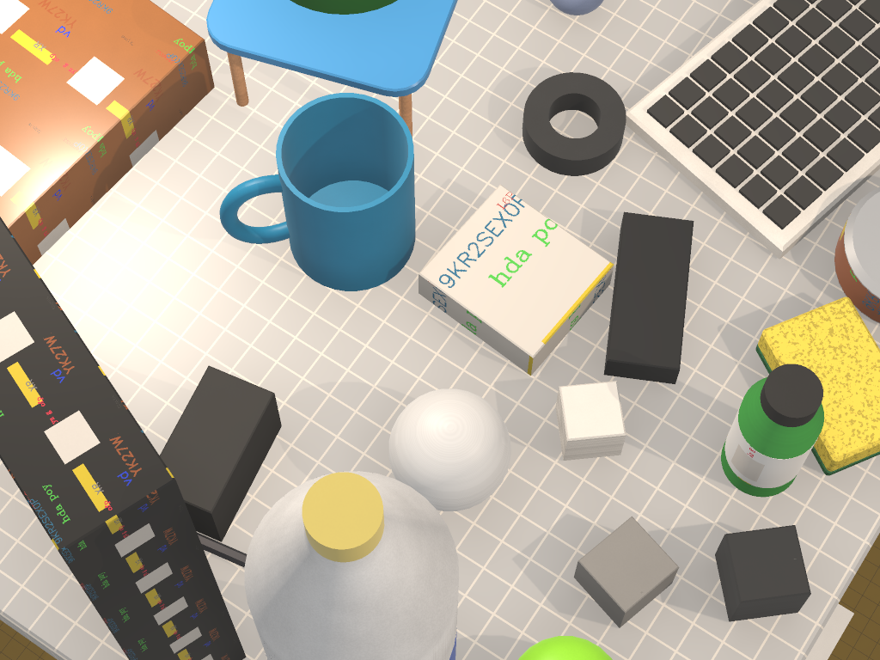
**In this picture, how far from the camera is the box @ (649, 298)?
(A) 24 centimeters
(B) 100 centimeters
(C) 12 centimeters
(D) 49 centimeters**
B

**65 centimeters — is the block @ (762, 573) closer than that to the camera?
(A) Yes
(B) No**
B

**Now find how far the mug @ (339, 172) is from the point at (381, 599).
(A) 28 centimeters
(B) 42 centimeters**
B

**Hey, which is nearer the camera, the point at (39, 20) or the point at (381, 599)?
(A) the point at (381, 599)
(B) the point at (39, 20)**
A

